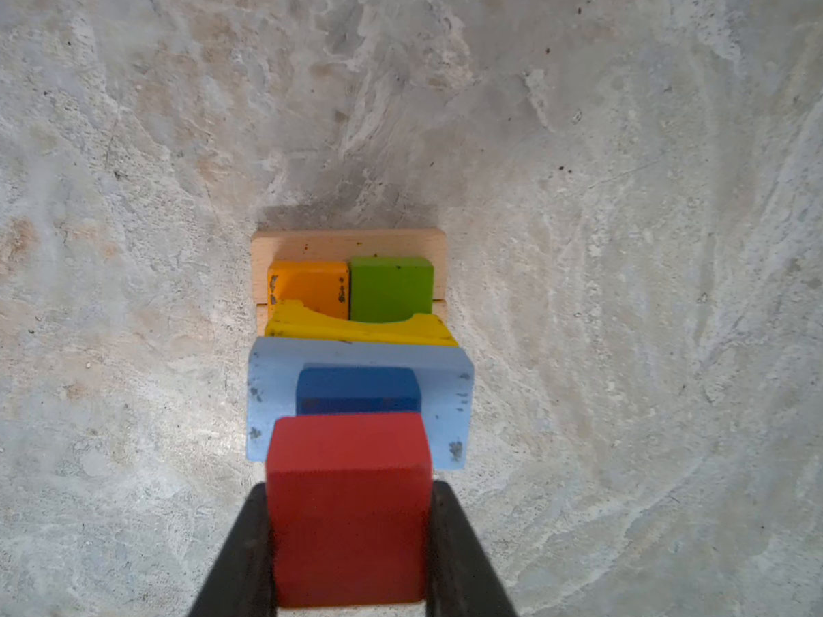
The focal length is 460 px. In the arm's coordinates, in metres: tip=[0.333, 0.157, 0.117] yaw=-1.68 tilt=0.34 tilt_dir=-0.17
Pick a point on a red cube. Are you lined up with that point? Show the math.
Red cube: at (347, 465)
Where the gripper would land: (348, 512)
Gap right in the picture: about 0.000 m
Gap up in the picture: about 0.016 m
Picture right, in the arm's axes = (cos(yaw), sin(yaw)) = (cos(-1.68), sin(-1.68)) = (-0.109, -0.994)
Picture up, in the arm's axes = (-sin(yaw), cos(yaw)) = (0.994, -0.109)
Move = gap right * picture right + gap up * picture up = 0.000 * (-0.109, -0.994) + 0.016 * (0.994, -0.109) = (0.016, -0.002) m
New position = tip + move = (0.333, 0.157) + (0.016, -0.002) = (0.349, 0.155) m
Distance to move = sqrt(0.016^2 + (-0.002)^2) = 0.016 m
Lined up (within 0.02 m)? 0.016 < 0.02, so yes
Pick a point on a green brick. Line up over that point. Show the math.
Green brick: at (388, 280)
Where the gripper would land: (348, 512)
Gap right in the picture: about 0.016 m
Gap up in the picture: about 0.031 m
Picture right, in the arm's axes = (cos(yaw), sin(yaw)) = (cos(-1.68), sin(-1.68)) = (-0.109, -0.994)
Picture up, in the arm's axes = (-sin(yaw), cos(yaw)) = (0.994, -0.109)
Move = gap right * picture right + gap up * picture up = 0.016 * (-0.109, -0.994) + 0.031 * (0.994, -0.109) = (0.029, -0.019) m
New position = tip + move = (0.333, 0.157) + (0.029, -0.019) = (0.362, 0.138) m
Distance to move = sqrt(0.029^2 + (-0.019)^2) = 0.035 m
Lined up before moving (within 0.02 m)? 0.035 >= 0.02, so no
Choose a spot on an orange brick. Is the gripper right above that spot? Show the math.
Orange brick: at (316, 283)
Where the gripper would land: (348, 512)
Gap right in the picture: about -0.009 m
Gap up in the picture: about 0.030 m
Picture right, in the arm's axes = (cos(yaw), sin(yaw)) = (cos(-1.68), sin(-1.68)) = (-0.109, -0.994)
Picture up, in the arm's axes = (-sin(yaw), cos(yaw)) = (0.994, -0.109)
Move = gap right * picture right + gap up * picture up = -0.009 * (-0.109, -0.994) + 0.030 * (0.994, -0.109) = (0.031, 0.006) m
New position = tip + move = (0.333, 0.157) + (0.031, 0.006) = (0.364, 0.163) m
Distance to move = sqrt(0.031^2 + 0.006^2) = 0.032 m
Lined up (within 0.02 m)? 0.032 >= 0.02, so no
